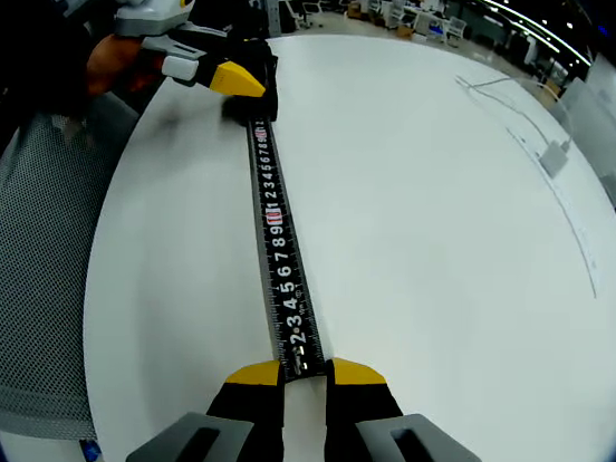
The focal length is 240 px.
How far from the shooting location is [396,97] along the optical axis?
0.233 metres

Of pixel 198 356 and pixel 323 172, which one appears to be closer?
pixel 198 356

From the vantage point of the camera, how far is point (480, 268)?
136mm

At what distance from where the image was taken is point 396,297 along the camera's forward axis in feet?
0.428

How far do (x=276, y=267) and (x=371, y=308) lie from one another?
0.060 metres

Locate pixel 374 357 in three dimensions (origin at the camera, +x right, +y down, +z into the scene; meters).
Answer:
(0.037, 0.070, 0.114)

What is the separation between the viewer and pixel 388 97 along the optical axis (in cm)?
23.2

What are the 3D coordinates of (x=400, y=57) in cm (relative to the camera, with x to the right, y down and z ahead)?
(16.1, -30.8, 31.0)

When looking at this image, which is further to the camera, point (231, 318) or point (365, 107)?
point (365, 107)

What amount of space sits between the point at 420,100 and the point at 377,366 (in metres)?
0.282

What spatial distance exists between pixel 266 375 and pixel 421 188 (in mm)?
166

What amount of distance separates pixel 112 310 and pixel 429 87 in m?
0.431

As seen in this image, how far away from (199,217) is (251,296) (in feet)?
0.238

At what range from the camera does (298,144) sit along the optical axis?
0.192m

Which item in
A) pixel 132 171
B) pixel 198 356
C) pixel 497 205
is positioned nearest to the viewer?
pixel 198 356

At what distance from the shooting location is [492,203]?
16.3 centimetres

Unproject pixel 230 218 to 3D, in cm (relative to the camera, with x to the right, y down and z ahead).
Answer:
(-5.4, -0.9, 15.9)

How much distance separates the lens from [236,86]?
0.570 feet

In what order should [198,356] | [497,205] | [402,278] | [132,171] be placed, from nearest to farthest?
[198,356], [402,278], [497,205], [132,171]

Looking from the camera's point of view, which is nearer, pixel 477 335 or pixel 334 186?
pixel 477 335

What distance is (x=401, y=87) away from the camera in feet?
0.812

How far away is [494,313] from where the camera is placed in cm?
12.0

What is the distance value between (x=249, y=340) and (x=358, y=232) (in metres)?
0.095
